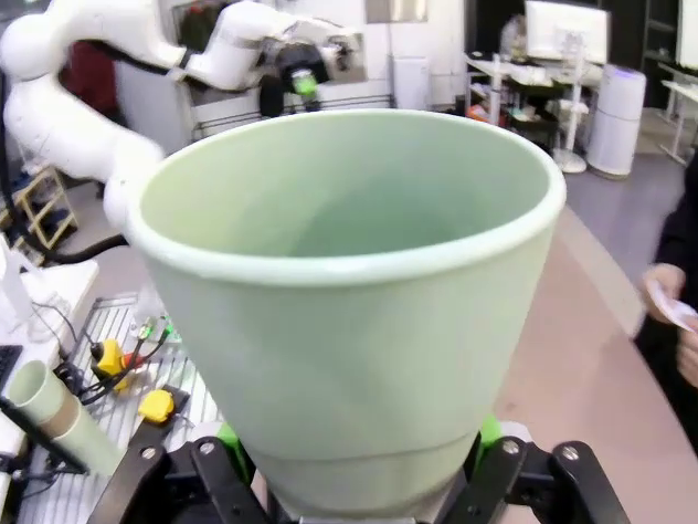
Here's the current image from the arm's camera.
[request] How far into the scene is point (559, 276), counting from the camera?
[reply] Approx. 0.635 m
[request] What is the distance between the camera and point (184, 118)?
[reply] Approx. 3.594 m
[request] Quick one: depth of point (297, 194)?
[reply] Approx. 0.116 m
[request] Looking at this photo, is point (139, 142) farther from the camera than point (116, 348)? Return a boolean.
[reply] False
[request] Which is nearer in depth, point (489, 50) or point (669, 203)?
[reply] Point (669, 203)
